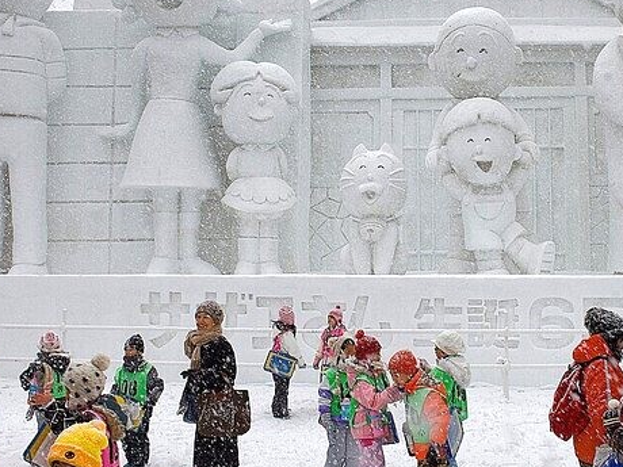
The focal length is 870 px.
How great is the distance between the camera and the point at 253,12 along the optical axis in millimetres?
9802

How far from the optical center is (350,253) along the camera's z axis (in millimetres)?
8587

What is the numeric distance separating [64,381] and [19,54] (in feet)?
20.8

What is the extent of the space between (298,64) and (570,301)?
14.0ft

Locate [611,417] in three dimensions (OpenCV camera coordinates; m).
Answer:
(1.01, 0.62, 2.87)

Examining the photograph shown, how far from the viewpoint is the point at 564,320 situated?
7122 millimetres

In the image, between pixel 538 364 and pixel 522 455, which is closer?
pixel 522 455

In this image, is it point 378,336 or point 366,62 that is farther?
point 366,62

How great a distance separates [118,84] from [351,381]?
629 cm

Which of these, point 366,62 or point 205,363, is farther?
point 366,62

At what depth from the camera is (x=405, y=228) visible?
34.6 feet

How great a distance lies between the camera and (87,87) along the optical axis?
9.86 m

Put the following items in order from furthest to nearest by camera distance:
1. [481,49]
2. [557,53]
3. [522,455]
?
[557,53]
[481,49]
[522,455]

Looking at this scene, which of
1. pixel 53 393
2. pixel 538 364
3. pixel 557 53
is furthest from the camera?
pixel 557 53

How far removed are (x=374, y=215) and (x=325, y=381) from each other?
320 cm

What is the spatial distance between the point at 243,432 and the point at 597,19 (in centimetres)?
868

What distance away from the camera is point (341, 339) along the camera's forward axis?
4978mm

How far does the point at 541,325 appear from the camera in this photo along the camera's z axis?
7185 mm

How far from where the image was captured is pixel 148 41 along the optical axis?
935 centimetres

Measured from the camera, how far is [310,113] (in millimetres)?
10572

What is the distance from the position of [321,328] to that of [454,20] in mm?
3563

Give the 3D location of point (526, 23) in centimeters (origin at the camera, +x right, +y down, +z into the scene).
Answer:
(279, -274, 1098)

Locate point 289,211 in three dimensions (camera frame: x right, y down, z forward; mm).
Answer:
(-238, -239, 9504)
